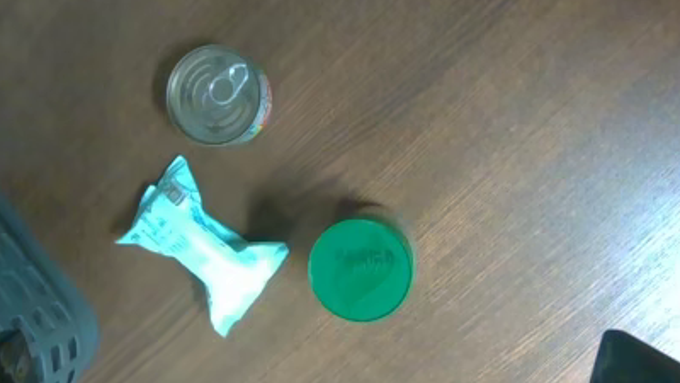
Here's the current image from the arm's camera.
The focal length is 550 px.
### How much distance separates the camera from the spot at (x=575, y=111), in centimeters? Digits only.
40.3

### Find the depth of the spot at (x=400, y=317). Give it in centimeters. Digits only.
43.5

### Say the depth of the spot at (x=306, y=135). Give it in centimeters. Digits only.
43.4

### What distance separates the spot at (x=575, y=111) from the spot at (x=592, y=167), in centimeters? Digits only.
4.2

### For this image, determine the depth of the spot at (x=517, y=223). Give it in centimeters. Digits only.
41.6

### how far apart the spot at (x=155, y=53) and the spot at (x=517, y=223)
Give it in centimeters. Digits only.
31.8

